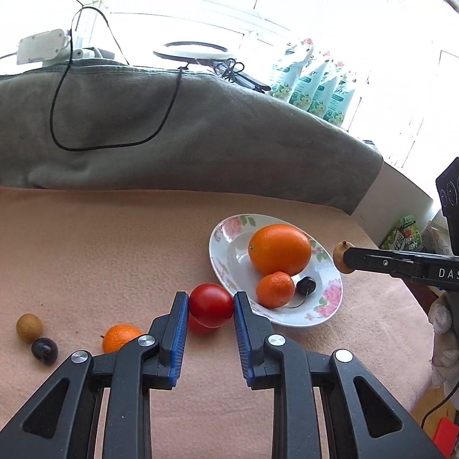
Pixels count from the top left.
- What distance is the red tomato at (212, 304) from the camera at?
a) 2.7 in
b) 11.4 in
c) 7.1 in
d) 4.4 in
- d) 4.4 in
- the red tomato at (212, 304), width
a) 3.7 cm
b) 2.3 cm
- b) 2.3 cm
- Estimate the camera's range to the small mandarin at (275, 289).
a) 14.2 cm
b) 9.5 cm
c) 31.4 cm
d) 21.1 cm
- d) 21.1 cm
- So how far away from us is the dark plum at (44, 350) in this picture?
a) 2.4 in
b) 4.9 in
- b) 4.9 in
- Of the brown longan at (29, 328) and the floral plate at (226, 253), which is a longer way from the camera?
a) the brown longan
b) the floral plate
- b) the floral plate
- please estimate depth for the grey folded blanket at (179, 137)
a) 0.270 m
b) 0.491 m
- a) 0.270 m
